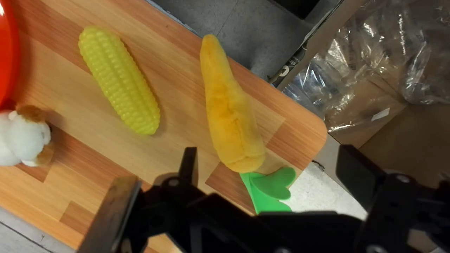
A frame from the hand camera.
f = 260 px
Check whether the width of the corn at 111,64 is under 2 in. Yes.
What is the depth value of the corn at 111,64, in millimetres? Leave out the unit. 189
